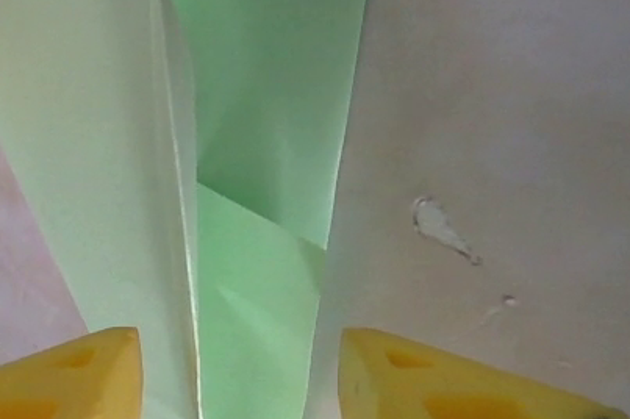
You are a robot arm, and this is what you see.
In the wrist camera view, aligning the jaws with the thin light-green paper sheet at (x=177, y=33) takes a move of 13mm to the left and 35mm up.
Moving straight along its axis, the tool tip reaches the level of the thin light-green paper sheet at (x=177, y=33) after 52mm.
